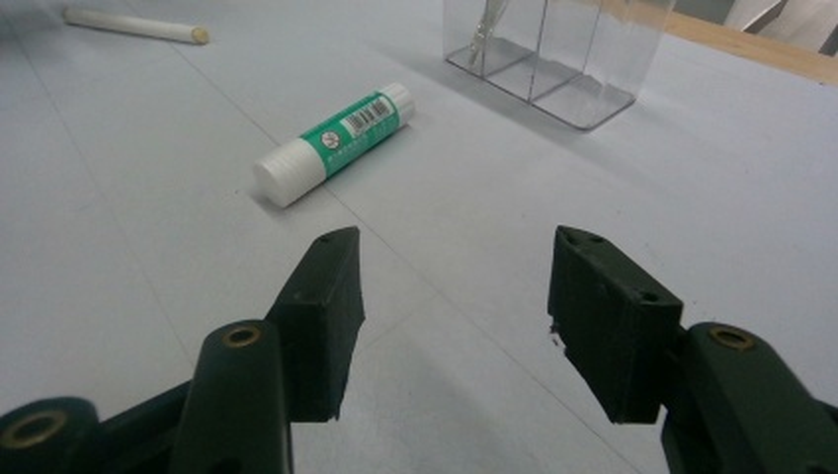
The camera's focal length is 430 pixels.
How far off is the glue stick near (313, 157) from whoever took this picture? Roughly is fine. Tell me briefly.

Somewhere near 21 centimeters.

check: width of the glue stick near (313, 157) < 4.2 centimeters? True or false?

true

